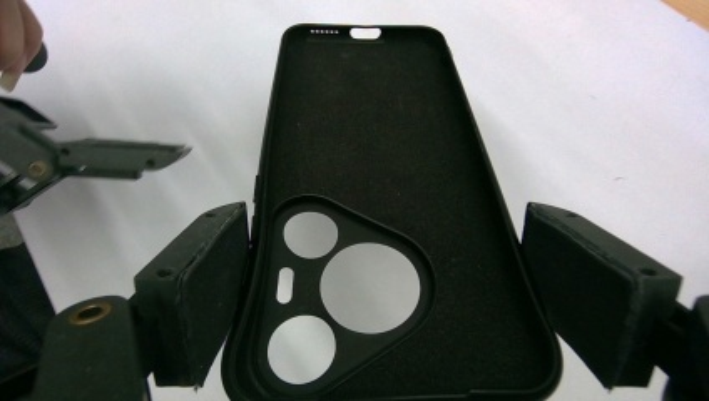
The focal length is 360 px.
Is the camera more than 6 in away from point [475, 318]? No
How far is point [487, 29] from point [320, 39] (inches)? Somewhere around 7.3 in.
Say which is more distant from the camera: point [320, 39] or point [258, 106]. Point [258, 106], I'd say.
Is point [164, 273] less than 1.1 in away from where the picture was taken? No
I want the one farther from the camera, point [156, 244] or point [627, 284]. The more distant is point [156, 244].
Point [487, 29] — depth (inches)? Roughly 11.7 in.
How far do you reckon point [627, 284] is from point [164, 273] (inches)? Approximately 3.1 in.
